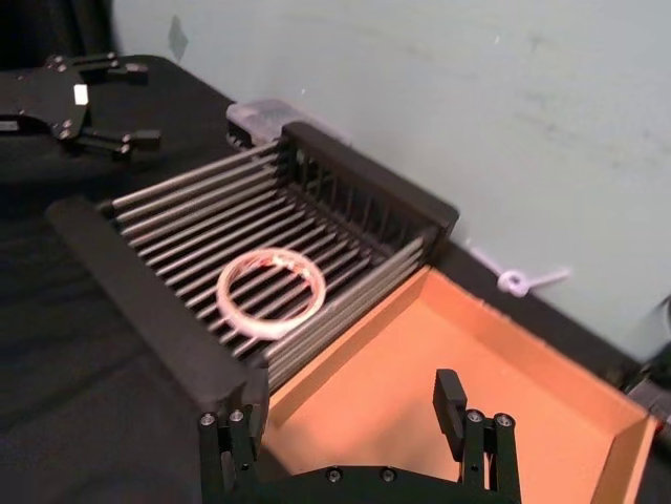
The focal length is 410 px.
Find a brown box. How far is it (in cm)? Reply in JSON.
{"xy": [368, 387], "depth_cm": 32.3}
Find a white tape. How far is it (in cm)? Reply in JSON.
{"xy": [315, 298], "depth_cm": 36.2}
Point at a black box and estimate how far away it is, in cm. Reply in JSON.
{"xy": [136, 305], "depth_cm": 25.3}
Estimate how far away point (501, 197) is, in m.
0.41
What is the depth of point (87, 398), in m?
0.29
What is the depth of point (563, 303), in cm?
40.7
